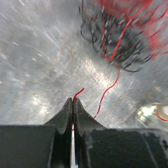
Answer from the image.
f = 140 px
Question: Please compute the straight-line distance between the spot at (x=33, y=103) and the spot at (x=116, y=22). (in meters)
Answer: 0.172 meters

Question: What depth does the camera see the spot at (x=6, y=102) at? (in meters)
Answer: 0.197 meters

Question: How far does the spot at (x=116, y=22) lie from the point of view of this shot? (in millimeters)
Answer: 201 millimeters

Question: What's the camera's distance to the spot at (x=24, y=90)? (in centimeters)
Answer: 19.8 centimeters

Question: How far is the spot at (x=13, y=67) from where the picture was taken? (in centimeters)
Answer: 19.0 centimeters

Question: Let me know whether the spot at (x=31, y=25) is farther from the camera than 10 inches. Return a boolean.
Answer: False

